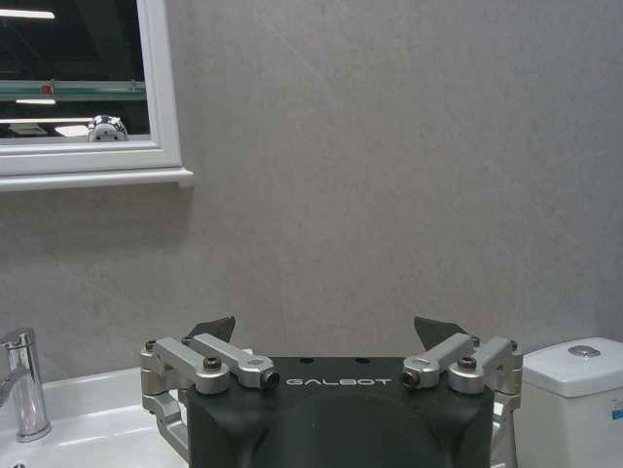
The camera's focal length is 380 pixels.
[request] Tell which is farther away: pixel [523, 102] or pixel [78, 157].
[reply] pixel [523, 102]
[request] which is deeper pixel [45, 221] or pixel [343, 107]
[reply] pixel [343, 107]
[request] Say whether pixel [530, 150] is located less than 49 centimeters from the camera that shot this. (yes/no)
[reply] no
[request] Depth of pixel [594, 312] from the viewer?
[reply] 112.4 centimeters
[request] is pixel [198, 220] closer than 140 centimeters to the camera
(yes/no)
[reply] yes
